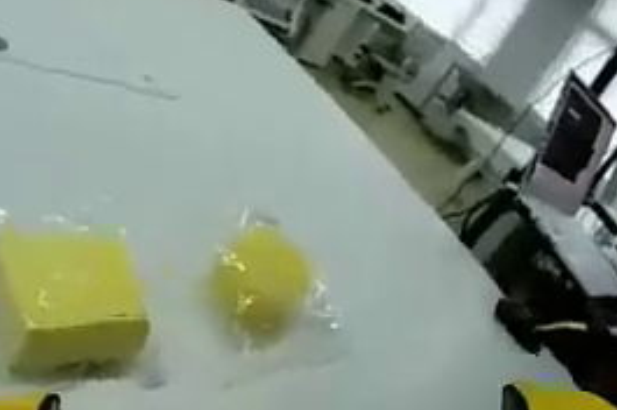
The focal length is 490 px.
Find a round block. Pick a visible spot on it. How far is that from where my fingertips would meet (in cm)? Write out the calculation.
Where the fingertips would meet: pixel (274, 359), depth ~ 12.4 cm
Round block: pixel (266, 278), depth ~ 37.2 cm
Ahead = object depth - fingertip depth = 37.2 - 12.4 = 24.8 cm
Right of the fingertips ~ -1.1 cm
Down from the fingertips ~ 3.3 cm
Distance = sqrt(ahead**2 + right**2 + down**2) = sqrt(24.8**2 + (-1.1)**2 + 3.3**2) = 25.0 cm
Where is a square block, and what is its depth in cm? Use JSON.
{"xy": [66, 297], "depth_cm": 24.8}
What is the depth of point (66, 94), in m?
0.48
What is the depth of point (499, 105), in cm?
472.1
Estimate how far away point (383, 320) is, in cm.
48.2
